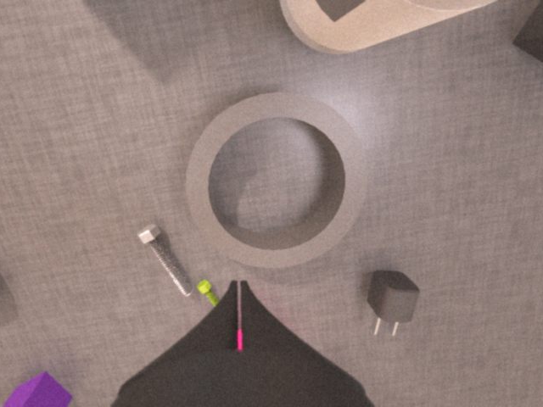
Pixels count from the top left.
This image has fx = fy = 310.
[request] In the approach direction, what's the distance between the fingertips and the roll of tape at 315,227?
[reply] 7.2 cm ahead.
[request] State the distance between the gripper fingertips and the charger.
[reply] Roughly 12.4 cm.
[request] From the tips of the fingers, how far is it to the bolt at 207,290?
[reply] Distance is 9.4 cm.
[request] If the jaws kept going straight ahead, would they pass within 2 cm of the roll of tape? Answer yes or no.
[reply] no
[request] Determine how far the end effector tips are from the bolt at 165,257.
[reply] roughly 9.2 cm
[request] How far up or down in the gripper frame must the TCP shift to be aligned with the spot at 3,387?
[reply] Looks like 14.1 cm down.
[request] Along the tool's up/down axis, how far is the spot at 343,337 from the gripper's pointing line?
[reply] Target offset 9.7 cm down.
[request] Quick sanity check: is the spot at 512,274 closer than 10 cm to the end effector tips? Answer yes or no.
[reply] no
